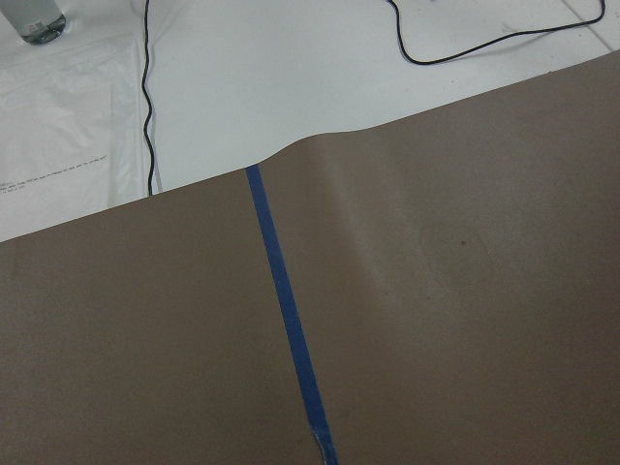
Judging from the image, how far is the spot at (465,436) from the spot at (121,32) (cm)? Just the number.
67.1
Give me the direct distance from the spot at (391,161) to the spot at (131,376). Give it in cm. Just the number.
23.0
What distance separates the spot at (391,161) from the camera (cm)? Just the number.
33.3
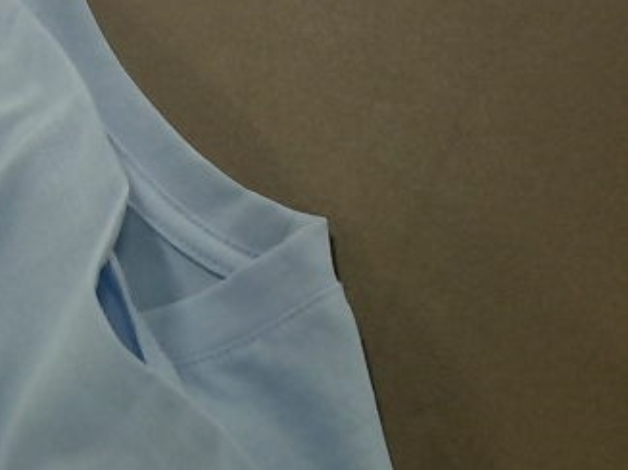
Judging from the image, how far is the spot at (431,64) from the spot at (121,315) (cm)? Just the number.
10.8
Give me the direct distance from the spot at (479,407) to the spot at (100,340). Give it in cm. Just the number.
10.1
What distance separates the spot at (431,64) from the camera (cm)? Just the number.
24.8
